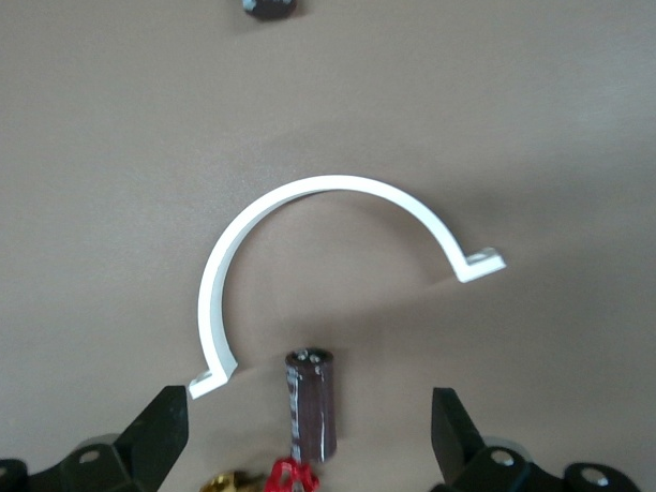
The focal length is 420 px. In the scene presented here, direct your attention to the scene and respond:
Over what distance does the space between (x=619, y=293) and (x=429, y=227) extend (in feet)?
0.420

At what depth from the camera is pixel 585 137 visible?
0.783ft

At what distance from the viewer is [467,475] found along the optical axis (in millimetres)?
96

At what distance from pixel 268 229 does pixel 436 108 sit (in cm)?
12.4

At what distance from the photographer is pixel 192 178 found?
0.850ft

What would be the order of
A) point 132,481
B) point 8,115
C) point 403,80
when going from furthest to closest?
point 8,115
point 403,80
point 132,481

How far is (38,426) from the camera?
28.5 centimetres

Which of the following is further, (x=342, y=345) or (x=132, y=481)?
(x=342, y=345)

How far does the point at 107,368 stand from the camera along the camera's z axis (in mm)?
276

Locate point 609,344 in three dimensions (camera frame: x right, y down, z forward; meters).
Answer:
(0.174, 0.061, 0.250)

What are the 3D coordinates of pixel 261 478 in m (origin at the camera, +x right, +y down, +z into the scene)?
(-0.045, 0.157, 0.277)

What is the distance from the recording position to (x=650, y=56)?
232 mm

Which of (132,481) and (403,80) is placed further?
(403,80)

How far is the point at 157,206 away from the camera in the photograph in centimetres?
26.3

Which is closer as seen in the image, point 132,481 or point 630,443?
point 132,481

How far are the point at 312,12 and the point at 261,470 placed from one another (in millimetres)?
291

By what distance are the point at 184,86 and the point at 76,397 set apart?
218mm

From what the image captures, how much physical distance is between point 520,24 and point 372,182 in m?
0.126

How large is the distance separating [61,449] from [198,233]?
0.598 ft

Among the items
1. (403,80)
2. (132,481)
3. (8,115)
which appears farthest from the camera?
(8,115)

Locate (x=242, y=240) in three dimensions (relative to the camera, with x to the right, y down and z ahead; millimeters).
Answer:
(-53, -3, 260)

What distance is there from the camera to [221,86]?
25.2 cm

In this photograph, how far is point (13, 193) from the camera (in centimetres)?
26.9
